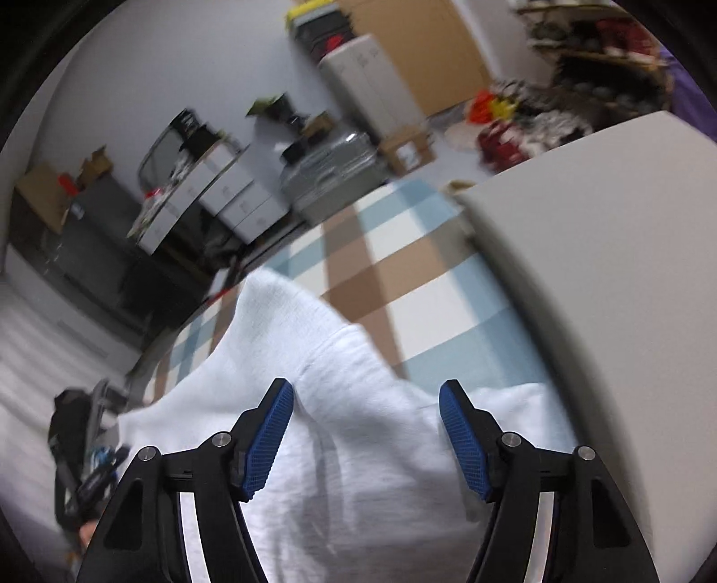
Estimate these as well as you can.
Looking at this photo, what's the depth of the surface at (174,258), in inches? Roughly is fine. 64 inches.
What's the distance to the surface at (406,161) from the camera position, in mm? 1156 millimetres.
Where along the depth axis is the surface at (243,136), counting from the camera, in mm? 1398 millimetres.
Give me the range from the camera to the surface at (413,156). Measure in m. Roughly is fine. 1.14 metres.
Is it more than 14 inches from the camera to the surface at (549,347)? No.
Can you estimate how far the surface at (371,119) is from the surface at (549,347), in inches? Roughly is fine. 54 inches.
